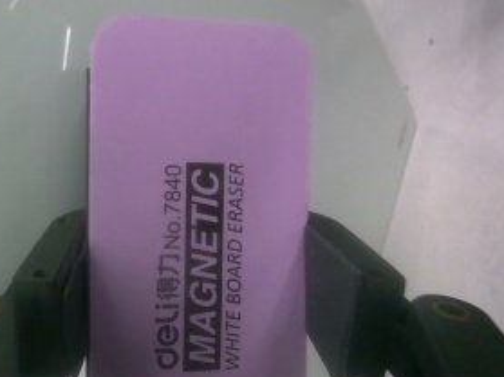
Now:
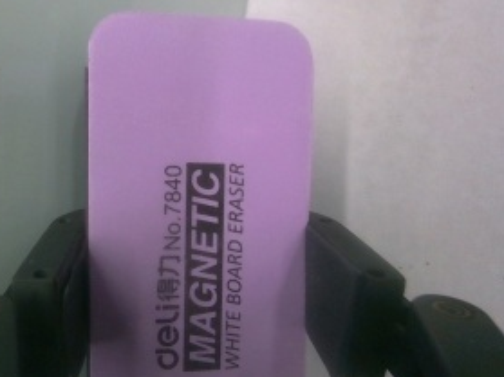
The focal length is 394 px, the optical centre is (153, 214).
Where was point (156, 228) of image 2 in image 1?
moved
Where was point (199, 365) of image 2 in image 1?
moved
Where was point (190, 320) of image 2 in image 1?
moved
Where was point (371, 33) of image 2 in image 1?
[503, 195]
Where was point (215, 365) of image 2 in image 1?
moved
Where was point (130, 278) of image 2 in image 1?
moved
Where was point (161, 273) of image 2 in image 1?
moved
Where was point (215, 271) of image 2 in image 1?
moved
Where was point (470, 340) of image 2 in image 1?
on the gripper
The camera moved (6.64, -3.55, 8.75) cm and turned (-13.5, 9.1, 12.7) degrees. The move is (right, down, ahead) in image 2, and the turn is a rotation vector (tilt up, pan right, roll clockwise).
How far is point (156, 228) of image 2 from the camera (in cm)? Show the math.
In image 1: it moved, so can't triangulate
Depth by eye ~ 7.8 cm
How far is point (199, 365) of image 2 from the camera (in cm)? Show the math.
In image 1: it moved, so can't triangulate
Depth by eye ~ 7.8 cm
